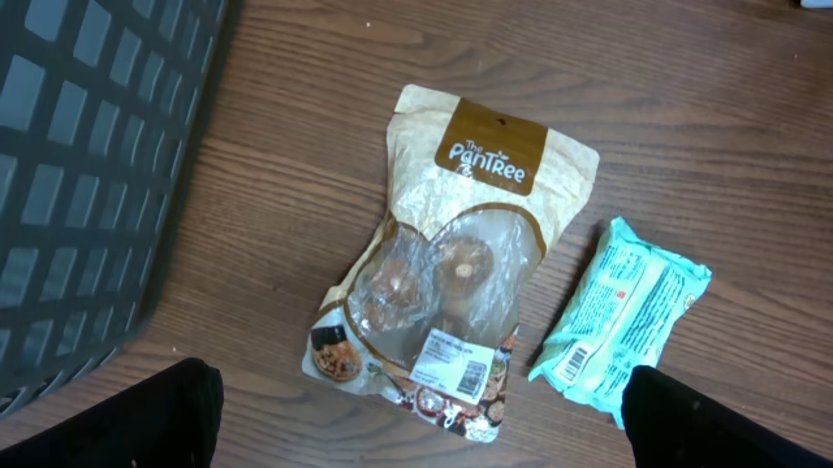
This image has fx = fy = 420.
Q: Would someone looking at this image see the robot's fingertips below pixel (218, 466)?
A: no
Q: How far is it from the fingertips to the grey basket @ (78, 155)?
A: 0.191 m
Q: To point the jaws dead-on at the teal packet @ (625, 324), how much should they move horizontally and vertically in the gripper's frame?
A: right by 0.141 m; down by 0.108 m
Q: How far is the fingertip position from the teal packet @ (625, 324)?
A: 0.239 m
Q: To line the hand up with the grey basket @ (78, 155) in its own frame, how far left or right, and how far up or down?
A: left by 0.152 m; up by 0.022 m
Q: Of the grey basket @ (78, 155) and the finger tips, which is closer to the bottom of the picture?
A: the finger tips
